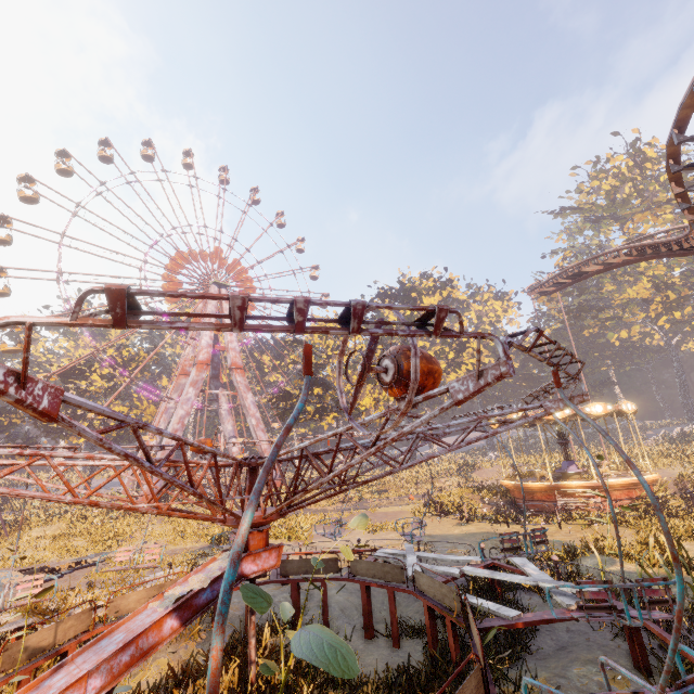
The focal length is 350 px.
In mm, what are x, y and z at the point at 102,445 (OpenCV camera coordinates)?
(-1462, 587, 2074)

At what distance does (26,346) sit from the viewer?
1.47 m

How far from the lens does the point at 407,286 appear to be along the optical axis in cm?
5441

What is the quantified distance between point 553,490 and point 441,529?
263 inches

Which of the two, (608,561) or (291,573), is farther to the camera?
(608,561)

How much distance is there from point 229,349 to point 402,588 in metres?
40.3

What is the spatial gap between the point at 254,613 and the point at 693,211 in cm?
1499

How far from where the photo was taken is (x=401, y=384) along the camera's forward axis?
273cm

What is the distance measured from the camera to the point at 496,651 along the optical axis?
20.6 ft

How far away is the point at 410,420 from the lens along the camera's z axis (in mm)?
52844

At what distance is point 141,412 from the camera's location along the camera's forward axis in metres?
46.5

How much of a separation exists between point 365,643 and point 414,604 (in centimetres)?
199

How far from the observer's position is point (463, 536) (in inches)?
571

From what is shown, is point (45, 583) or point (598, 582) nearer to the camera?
point (598, 582)

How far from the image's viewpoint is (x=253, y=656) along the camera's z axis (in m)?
5.09

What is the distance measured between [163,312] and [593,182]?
68.3 m

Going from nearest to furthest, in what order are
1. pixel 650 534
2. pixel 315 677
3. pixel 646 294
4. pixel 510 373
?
pixel 510 373 < pixel 315 677 < pixel 650 534 < pixel 646 294

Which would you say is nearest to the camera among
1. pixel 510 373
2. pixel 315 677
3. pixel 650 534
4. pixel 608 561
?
pixel 510 373

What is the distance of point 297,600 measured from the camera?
812cm

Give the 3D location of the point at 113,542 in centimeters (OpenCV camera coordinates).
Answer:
(-1305, 1093, 1938)

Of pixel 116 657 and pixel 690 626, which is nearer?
pixel 116 657

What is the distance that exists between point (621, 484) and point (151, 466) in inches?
847

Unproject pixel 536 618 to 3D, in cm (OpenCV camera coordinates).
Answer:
(295, 424, 541)
